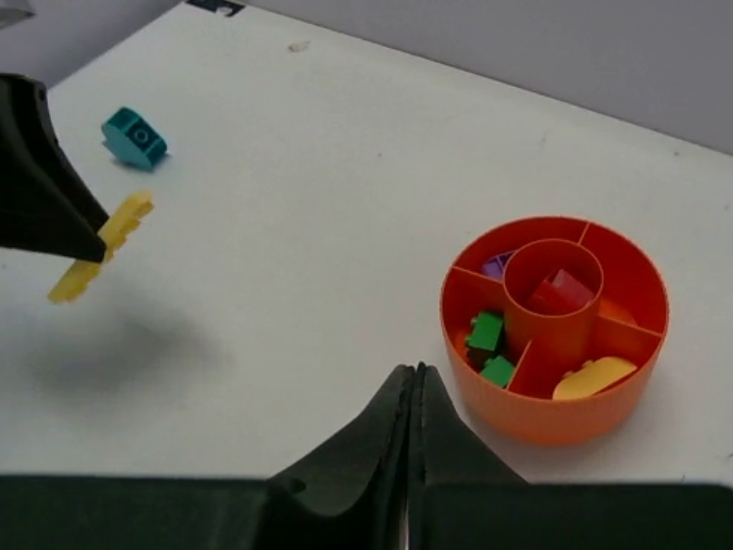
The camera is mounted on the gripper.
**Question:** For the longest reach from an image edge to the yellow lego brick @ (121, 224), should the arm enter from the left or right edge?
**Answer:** right

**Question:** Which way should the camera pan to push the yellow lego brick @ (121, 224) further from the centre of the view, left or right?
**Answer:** right

